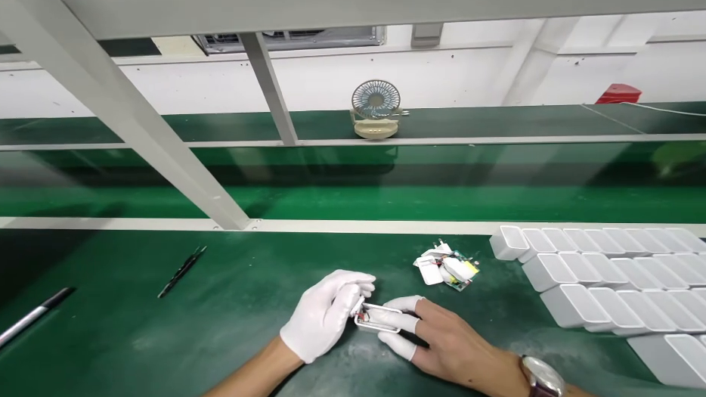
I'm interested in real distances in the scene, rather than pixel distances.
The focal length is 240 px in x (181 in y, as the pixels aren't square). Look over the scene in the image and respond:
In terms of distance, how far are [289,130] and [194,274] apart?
0.571m

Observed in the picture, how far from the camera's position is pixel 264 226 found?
0.505 m

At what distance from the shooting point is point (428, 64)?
72.76 inches

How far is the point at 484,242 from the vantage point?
1.446 feet

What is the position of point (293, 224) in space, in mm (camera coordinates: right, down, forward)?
(-123, 71, 499)

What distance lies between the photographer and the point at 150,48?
1933mm

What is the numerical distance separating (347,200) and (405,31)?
1.950 m

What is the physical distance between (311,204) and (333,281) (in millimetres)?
294

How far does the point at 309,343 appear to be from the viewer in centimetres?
26.5

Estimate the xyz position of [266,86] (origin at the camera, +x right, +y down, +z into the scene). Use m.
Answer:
(-0.226, -0.391, 0.624)

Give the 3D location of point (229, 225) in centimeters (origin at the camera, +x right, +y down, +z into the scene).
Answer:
(-24.5, 6.9, 47.8)

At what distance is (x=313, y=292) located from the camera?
0.296 meters

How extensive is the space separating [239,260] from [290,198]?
0.219 metres

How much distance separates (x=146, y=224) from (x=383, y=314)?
22.82 inches

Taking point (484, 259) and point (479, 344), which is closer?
point (479, 344)

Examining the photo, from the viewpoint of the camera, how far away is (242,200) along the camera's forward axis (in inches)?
23.47

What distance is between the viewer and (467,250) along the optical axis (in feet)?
1.397

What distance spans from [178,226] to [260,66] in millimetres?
540

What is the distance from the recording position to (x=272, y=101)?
2.195 feet
